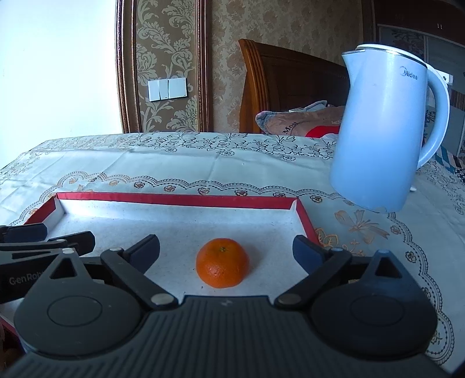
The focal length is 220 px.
What distance is the orange from the camera at? (in inches)
6.2 inches
Find the true width of the orange. (in inches)
1.7 inches
Distance of the light blue electric kettle from the lens? (in inches)
8.9 inches
